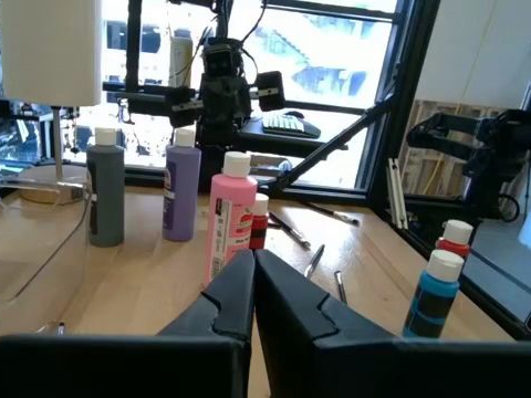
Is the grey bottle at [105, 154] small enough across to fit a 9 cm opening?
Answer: Yes.
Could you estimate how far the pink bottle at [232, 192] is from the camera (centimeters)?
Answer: 37.3 cm.
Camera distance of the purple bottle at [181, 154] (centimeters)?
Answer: 48.8 cm.
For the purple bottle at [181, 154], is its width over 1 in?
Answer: Yes.
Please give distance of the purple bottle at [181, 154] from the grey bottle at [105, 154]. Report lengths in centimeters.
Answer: 10.0 cm.
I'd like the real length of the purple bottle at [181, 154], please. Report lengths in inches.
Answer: 6.5 in.
